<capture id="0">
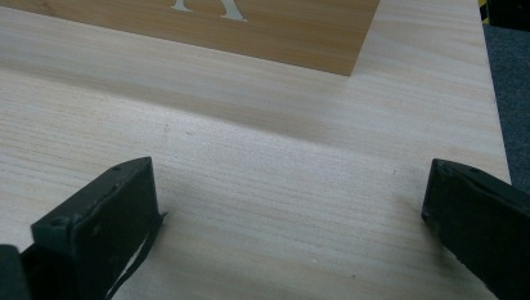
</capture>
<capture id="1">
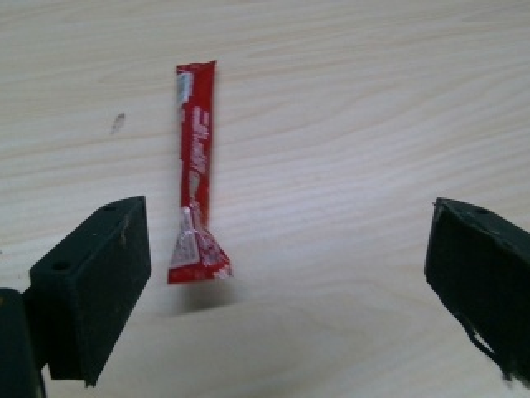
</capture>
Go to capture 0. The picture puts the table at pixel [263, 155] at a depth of 10.8 cm.
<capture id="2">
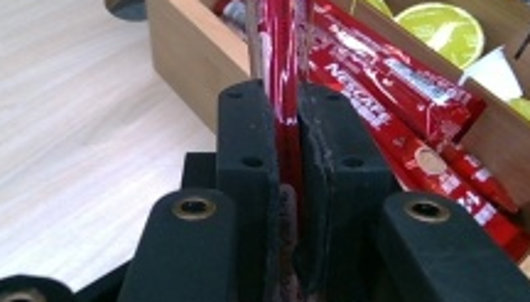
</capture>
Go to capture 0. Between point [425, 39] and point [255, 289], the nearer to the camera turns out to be point [255, 289].
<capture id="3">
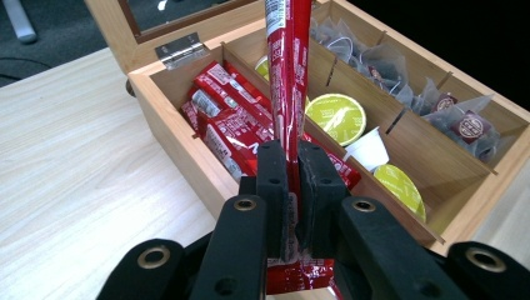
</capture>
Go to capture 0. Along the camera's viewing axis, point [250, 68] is 12.8 cm out.
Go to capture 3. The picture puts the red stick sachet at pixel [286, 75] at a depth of 11.3 cm.
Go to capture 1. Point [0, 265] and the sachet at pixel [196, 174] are 10.1 cm apart.
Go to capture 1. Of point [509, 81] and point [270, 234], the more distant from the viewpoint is point [509, 81].
